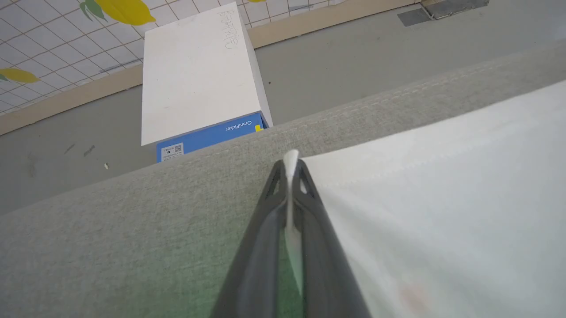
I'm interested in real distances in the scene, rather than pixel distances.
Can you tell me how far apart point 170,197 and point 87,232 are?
1.95 inches

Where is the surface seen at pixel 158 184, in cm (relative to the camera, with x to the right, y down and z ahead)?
(-6.7, 1.9, 11.9)

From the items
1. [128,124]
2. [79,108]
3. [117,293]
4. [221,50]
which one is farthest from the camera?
[79,108]

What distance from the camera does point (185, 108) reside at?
40.0 cm

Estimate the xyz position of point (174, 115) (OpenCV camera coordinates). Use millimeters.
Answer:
(-195, -64, 398)

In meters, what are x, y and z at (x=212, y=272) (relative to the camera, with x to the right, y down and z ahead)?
(-0.030, 0.053, 0.093)

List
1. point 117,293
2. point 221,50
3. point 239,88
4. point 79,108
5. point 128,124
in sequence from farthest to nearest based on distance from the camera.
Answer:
1. point 79,108
2. point 128,124
3. point 221,50
4. point 239,88
5. point 117,293

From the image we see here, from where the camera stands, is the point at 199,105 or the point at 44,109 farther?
the point at 44,109

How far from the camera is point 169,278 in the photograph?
95 mm

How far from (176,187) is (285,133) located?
0.068m

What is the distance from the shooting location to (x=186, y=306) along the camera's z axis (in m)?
0.089

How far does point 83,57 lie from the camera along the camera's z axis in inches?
21.69

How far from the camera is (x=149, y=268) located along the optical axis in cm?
9.8

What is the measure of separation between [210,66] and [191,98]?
7.5cm

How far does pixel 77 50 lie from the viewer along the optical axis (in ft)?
1.731

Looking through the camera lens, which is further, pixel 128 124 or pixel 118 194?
pixel 128 124

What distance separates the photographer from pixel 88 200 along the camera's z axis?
12.4 centimetres

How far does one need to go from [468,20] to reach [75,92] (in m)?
1.127

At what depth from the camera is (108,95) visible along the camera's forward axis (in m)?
0.651

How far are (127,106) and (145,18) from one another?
0.255 meters

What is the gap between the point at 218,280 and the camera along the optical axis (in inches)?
3.62

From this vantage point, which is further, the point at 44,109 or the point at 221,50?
the point at 44,109

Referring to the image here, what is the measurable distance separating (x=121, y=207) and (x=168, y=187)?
28mm
